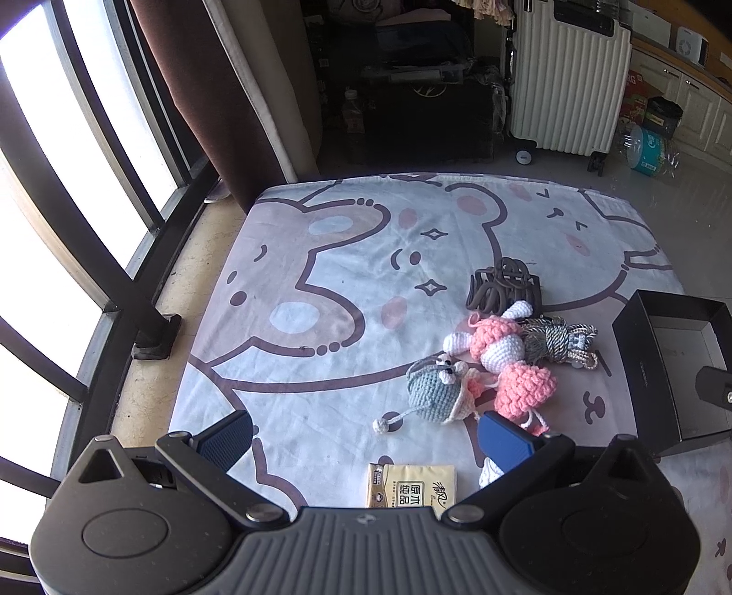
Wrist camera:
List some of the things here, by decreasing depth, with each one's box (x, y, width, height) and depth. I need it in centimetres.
1. clear plastic bottle: [342, 89, 24, 74]; 74.8 cm
2. rope dog toy: [520, 316, 78, 54]; 31.1 cm
3. pink crochet doll: [443, 301, 113, 134]; 29.9 cm
4. gray crochet toy: [372, 354, 111, 80]; 28.2 cm
5. tissue packet: [366, 463, 90, 55]; 26.2 cm

